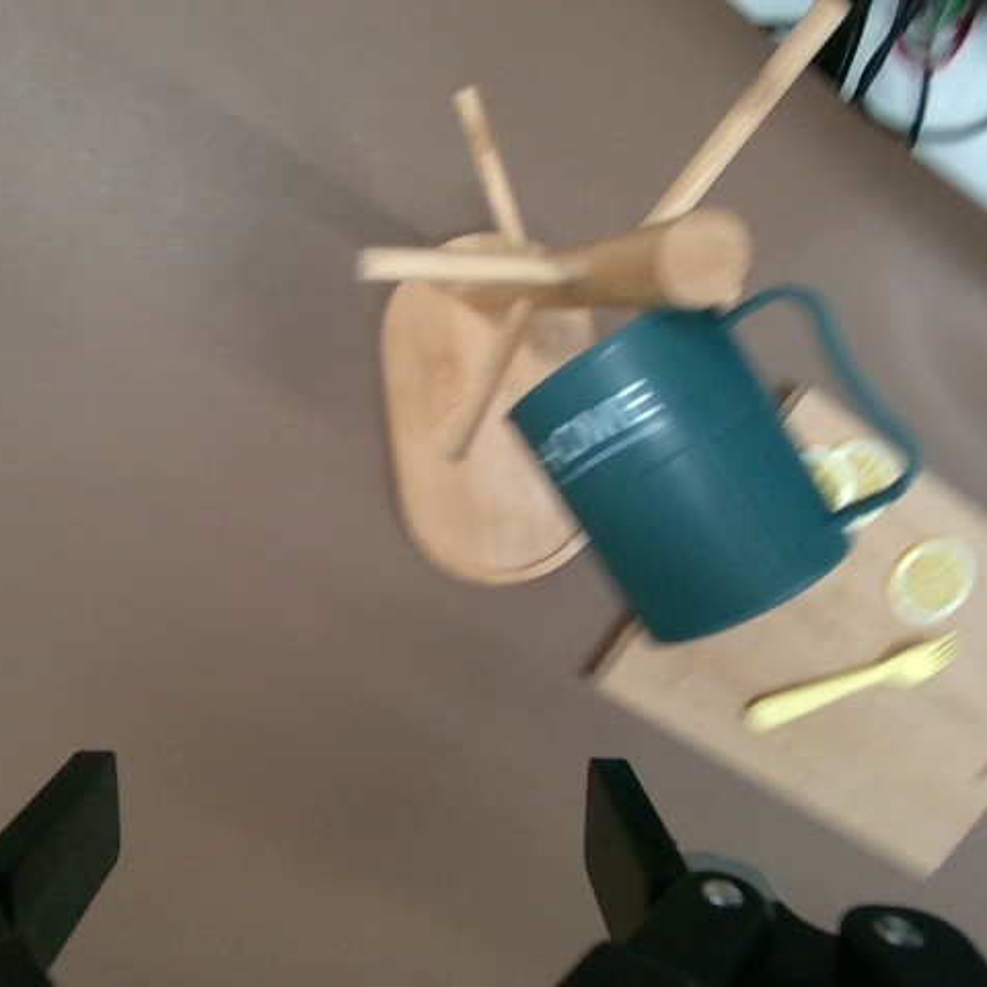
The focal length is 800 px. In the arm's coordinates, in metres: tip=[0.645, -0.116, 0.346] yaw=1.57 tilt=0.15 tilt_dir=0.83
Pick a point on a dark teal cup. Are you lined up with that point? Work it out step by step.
Dark teal cup: pixel (669, 453)
Spot straight below the gripper: (323, 497)
Offset right in the image ≈ 0.098 m
Offset up in the image ≈ 0.060 m
Image right, in the arm's axes = (cos(yaw), sin(yaw)) = (cos(1.57), sin(1.57)) = (0.001, 1.000)
Image up, in the arm's axes = (-sin(yaw), cos(yaw)) = (-1.000, 0.001)
Move = offset right × image right + offset up × image up = 0.098 × (0.001, 1.000) + 0.060 × (-1.000, 0.001) = (-0.060, 0.098) m
Target = tip + move = (0.645, -0.116) + (-0.060, 0.098) = (0.585, -0.018) m
Distance to move = √((-0.060)² + 0.098²) = 0.115 m
Lined up (within 0.02 m)? 0.115 ≥ 0.02, so no
